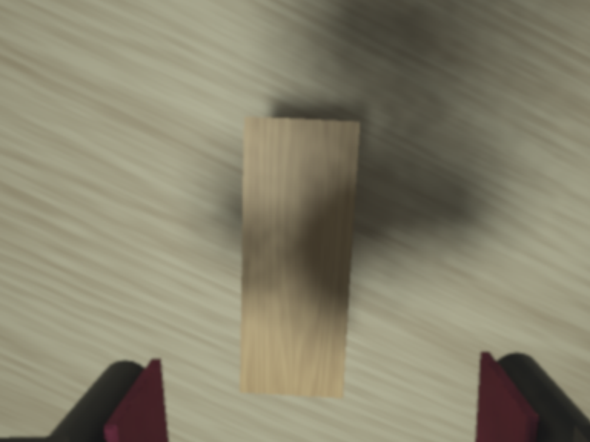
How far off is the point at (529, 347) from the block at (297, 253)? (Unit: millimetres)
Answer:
~154 mm
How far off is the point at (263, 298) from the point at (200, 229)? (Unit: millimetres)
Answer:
~77 mm
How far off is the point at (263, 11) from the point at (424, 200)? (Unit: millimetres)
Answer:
~123 mm
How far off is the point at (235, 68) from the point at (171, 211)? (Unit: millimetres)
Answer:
~81 mm
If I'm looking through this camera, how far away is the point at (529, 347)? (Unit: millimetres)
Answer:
~238 mm
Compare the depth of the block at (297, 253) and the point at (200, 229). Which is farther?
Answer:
the point at (200, 229)
